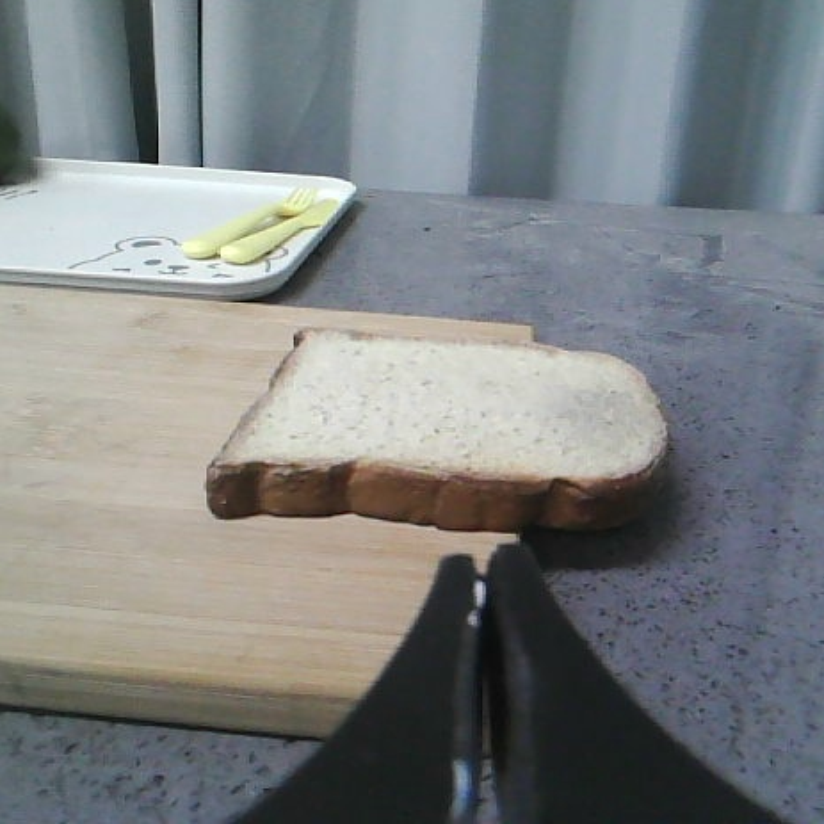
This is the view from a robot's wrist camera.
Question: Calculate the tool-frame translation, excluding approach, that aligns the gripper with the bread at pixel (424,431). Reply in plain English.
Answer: The alignment correction needed for the bread at pixel (424,431) in the gripper's own frame is 2.1 cm left and 4.2 cm down.

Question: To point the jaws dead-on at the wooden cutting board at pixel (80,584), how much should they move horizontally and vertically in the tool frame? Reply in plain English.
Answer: The alignment correction needed for the wooden cutting board at pixel (80,584) in the gripper's own frame is 10.6 cm left and 6.0 cm down.

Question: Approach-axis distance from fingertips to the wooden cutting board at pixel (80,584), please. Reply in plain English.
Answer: Around 9.6 cm to go.

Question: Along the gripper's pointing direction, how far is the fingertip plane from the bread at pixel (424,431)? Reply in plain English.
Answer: The bread at pixel (424,431) is 15.5 cm ahead.

